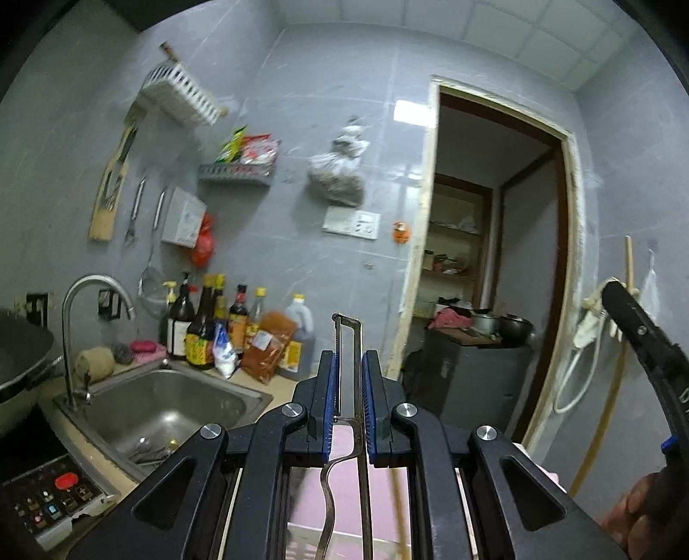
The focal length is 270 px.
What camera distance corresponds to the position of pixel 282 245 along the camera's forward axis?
33.20 inches

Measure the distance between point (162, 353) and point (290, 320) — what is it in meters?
0.415

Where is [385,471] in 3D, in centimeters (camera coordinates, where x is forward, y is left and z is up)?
(38.5, -6.9, -32.0)

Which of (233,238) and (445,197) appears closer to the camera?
(233,238)

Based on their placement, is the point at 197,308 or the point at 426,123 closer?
the point at 197,308

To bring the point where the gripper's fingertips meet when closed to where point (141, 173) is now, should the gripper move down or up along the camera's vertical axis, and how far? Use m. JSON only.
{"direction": "up", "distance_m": 0.345}

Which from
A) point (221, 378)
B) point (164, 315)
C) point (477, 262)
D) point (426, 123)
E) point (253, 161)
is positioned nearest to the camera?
point (221, 378)

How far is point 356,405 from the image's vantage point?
4.34 inches

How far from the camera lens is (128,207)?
48.3cm

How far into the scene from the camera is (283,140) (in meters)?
0.837

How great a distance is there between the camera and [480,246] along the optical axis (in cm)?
200.0

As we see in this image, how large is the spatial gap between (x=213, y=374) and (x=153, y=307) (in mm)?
277

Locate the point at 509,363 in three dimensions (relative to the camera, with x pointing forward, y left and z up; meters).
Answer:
(1.176, -0.871, -0.389)

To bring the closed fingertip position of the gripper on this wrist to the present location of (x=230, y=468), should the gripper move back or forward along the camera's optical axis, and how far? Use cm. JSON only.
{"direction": "back", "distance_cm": 7.3}

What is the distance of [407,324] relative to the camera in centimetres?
84.6

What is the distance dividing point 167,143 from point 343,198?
0.583m

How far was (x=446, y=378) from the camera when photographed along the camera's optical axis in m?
1.233

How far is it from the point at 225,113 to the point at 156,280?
554mm

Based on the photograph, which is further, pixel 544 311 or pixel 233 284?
pixel 544 311

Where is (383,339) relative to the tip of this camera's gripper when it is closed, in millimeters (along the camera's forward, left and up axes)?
(705, -121, -123)

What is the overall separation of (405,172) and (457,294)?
1569 mm

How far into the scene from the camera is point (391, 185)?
821 mm

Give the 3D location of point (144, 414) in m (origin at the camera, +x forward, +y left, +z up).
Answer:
(0.474, 0.516, -0.317)

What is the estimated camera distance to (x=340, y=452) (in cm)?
42.5

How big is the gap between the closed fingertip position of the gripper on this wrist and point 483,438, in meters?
0.082

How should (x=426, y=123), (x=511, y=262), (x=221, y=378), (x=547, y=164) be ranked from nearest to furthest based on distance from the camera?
(x=221, y=378) < (x=426, y=123) < (x=547, y=164) < (x=511, y=262)

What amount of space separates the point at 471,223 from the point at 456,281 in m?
0.522
